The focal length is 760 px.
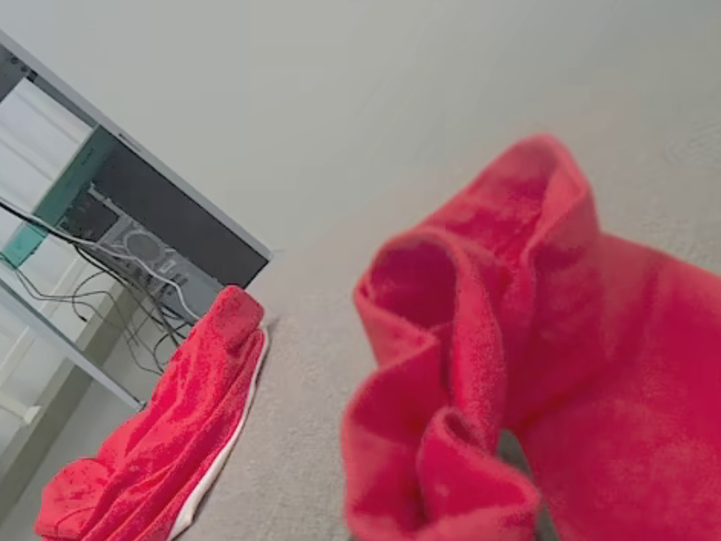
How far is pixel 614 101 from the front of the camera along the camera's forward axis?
0.40 metres

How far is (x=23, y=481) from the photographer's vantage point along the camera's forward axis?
8.683ft

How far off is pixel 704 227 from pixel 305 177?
0.81 m

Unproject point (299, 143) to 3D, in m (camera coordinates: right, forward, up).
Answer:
(-0.074, 1.004, 0.157)

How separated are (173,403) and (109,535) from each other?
0.306ft

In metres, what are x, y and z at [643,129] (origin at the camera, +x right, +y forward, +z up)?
(0.132, 0.351, 0.065)

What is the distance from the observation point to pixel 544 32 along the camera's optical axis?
76.0 cm

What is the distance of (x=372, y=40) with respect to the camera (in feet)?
2.77

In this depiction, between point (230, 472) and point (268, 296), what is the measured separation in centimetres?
21.0

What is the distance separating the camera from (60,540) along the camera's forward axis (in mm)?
501

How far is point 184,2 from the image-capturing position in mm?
909

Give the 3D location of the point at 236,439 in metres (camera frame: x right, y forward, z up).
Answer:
(-0.077, 0.473, -0.105)

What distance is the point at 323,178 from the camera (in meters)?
1.04

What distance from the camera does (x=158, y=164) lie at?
1144mm

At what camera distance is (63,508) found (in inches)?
21.08

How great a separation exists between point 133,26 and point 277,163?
0.23 meters
